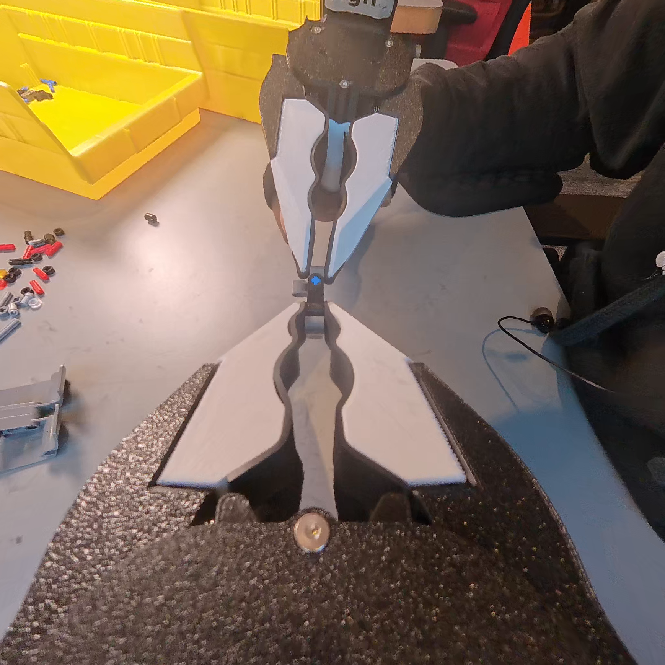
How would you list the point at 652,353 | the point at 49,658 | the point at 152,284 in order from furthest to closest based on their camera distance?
the point at 152,284 → the point at 652,353 → the point at 49,658

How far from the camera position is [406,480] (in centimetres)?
6.5

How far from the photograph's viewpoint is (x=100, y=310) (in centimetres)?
23.9

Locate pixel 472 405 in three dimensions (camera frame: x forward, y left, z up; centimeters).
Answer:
(21.6, -9.6, -5.0)

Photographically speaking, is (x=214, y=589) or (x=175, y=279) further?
(x=175, y=279)

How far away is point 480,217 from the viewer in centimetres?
32.7

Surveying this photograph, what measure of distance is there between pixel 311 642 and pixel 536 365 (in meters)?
0.250

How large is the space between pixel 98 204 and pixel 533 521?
408mm

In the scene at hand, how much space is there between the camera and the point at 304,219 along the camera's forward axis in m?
0.154

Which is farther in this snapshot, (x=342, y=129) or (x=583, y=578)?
(x=342, y=129)

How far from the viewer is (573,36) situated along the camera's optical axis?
0.920 feet

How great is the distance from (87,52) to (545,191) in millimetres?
575

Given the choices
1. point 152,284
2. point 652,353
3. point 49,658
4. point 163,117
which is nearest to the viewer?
point 49,658

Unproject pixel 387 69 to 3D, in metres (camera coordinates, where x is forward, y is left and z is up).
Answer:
(0.180, -0.030, 0.151)

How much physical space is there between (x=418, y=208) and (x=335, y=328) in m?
0.259

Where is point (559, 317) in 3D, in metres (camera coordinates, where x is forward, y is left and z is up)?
(0.261, -0.186, 0.013)

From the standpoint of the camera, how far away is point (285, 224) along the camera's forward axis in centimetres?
15.9

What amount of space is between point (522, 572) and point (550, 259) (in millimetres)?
337

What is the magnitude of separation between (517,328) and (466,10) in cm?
87.8

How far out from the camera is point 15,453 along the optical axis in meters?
0.178

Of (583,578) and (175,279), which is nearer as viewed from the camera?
(583,578)

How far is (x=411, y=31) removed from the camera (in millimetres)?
529

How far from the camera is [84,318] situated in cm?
23.4
